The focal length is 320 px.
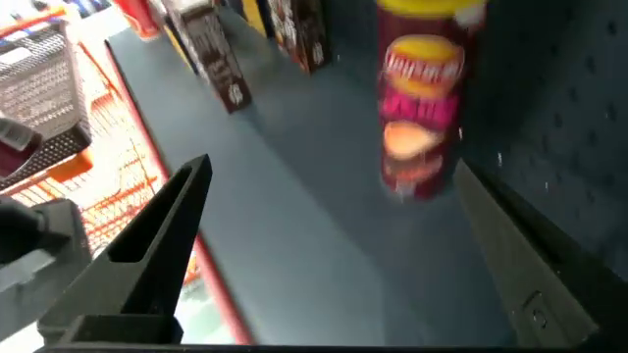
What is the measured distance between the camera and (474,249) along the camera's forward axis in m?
0.307

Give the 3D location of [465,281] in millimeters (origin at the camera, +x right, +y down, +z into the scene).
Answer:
(140, 98, 293)

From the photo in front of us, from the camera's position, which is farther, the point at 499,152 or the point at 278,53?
the point at 278,53

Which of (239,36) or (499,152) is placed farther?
(239,36)

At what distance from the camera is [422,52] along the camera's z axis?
214mm

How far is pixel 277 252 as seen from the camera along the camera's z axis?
1.137 ft

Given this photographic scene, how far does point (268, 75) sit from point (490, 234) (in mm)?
478

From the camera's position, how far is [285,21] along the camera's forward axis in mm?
451

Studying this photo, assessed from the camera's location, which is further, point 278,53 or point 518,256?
point 278,53

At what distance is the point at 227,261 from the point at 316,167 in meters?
0.153

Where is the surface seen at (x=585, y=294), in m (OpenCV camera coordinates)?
(0.056, 0.025, 0.066)

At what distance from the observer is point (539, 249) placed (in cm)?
7.7

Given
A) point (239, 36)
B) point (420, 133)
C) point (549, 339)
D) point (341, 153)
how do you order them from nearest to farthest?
point (549, 339) → point (420, 133) → point (341, 153) → point (239, 36)

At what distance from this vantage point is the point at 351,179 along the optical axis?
38.2 centimetres

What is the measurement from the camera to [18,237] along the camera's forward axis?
0.438 m

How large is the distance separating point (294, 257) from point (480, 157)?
0.768ft

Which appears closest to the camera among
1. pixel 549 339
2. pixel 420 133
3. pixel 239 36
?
pixel 549 339

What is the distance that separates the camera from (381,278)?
1.020ft

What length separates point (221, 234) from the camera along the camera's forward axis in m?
0.372

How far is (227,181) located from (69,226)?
0.278m

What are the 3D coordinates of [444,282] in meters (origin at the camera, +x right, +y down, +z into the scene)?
(0.123, 0.100, 0.297)

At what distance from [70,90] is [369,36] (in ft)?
2.164

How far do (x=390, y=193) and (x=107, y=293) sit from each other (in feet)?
1.050
